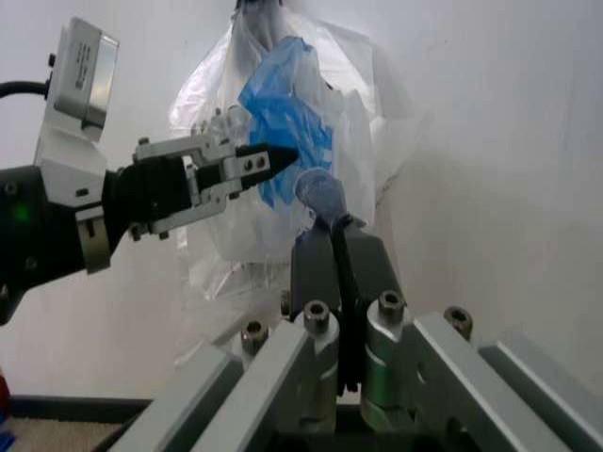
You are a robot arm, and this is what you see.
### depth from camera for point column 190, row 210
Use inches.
Around 7.8 inches.

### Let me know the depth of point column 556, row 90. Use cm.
The camera is 38.8 centimeters from point column 556, row 90.

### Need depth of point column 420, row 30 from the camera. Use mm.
Close to 401 millimeters.

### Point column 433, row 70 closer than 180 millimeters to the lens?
nope

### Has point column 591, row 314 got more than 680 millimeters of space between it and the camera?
nope

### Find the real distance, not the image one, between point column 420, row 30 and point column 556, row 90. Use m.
roughly 0.182 meters

